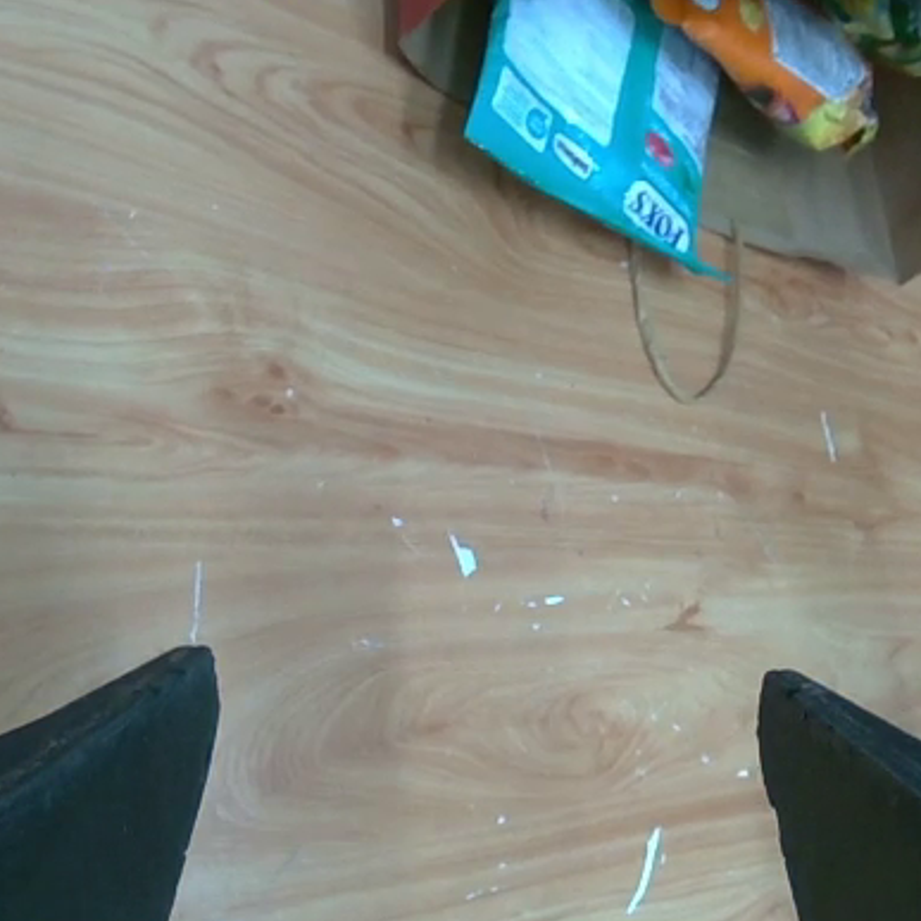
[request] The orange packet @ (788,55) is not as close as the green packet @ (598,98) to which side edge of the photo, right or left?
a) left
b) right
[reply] a) left
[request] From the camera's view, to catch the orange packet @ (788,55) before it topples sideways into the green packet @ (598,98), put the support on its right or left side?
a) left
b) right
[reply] a) left
